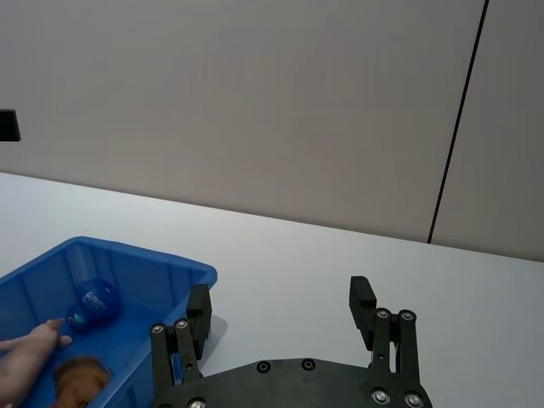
Between pixel <76, 35> and pixel <339, 282>, the one more in the foreground is pixel <339, 282>.
How much farther pixel <502, 261> is than pixel <467, 347> from the camera: 0.133 m.
Checking pixel <276, 126> against pixel <478, 320>, the farther from the camera turns out to be pixel <276, 126>.
From the viewpoint of this photo, pixel <511, 145> is 0.422 m away.
